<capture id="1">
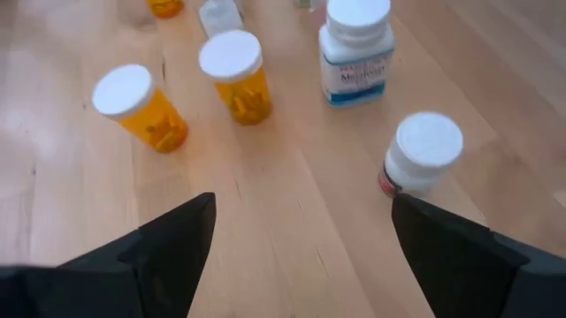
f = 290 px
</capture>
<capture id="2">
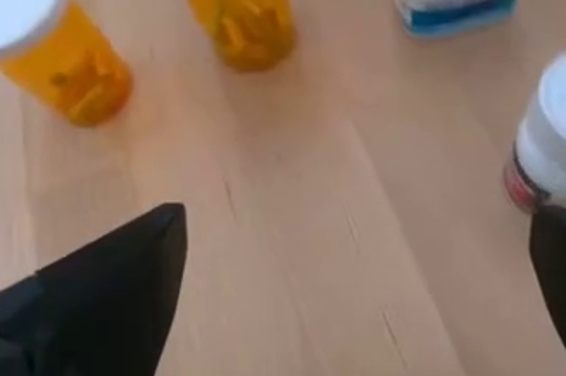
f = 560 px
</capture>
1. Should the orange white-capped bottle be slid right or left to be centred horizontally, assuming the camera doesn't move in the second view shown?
right
